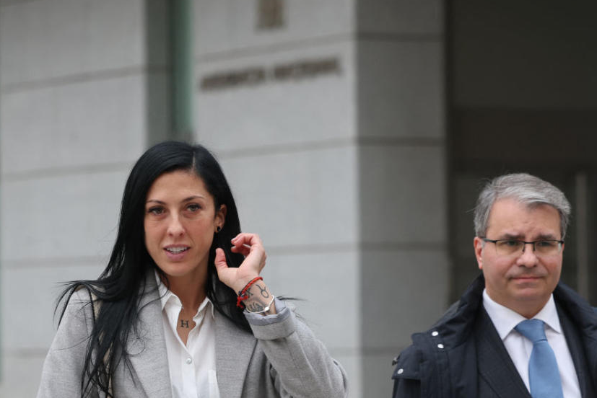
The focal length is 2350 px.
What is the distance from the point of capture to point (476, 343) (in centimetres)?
813

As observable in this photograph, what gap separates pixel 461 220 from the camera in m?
22.5

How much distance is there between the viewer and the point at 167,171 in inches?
301

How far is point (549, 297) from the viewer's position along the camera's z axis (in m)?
8.07

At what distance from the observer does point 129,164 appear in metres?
23.4

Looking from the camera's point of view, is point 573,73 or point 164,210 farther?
point 573,73

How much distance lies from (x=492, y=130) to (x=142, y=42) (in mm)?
3555

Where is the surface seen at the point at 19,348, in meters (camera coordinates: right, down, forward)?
(-3.02, 1.62, 25.38)

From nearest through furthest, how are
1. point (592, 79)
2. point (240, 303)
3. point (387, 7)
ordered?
point (240, 303), point (387, 7), point (592, 79)

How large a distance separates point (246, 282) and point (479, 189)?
14.4 m

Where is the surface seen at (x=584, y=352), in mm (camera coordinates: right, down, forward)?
(973, 522, 8001)

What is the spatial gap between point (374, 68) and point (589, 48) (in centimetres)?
451

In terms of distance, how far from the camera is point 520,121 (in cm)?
2368

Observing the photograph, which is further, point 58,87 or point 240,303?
point 58,87

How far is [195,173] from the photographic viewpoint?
7.68 metres

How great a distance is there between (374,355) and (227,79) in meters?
3.23

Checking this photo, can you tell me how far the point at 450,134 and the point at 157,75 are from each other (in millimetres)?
3052

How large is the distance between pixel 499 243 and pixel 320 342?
2.38 feet

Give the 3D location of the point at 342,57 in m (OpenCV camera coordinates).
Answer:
(0.38, -1.22, 20.16)

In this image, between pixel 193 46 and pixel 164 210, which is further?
pixel 193 46

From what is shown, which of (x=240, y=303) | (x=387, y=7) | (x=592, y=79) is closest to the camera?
(x=240, y=303)

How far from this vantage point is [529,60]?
23570 mm

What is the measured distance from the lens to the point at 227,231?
26.1 feet
